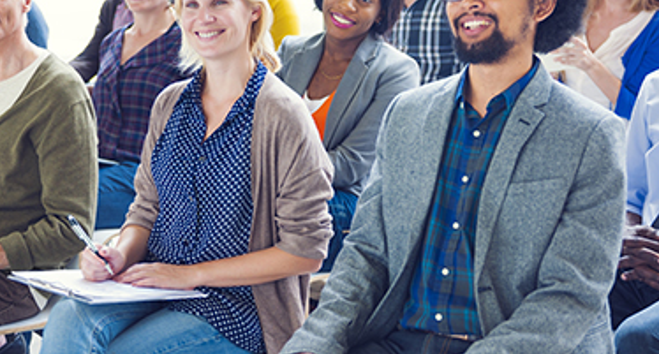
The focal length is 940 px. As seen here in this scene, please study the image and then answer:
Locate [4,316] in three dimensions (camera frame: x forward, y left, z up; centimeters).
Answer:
(217, 76, -33)

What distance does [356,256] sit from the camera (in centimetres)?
179

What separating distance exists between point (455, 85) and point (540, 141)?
0.72 ft

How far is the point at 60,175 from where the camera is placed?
7.22 ft

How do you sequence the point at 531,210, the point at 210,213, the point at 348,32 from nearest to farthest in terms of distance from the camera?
the point at 531,210 < the point at 210,213 < the point at 348,32

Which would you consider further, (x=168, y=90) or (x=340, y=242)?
(x=340, y=242)

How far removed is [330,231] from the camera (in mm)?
1986

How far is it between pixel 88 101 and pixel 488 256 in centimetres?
116

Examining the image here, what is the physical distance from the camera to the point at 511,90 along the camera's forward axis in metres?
1.69

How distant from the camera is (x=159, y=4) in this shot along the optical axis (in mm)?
3172

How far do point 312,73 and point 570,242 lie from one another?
145 cm

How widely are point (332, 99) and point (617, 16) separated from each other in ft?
3.33

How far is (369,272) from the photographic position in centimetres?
177

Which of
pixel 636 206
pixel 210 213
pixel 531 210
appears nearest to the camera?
pixel 531 210

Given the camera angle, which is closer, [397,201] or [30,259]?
[397,201]

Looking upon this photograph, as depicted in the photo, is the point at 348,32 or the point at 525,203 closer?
the point at 525,203

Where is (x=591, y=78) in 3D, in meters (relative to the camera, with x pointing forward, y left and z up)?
(2.92, -0.80, 0.30)

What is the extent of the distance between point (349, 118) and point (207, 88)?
663 millimetres

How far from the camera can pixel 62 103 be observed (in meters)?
2.24

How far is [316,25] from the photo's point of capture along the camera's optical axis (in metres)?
4.73

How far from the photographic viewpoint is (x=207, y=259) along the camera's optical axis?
1.99 metres

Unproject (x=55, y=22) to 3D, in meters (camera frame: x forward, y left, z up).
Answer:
(5.64, 1.67, 0.94)

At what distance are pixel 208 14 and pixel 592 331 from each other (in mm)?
1037
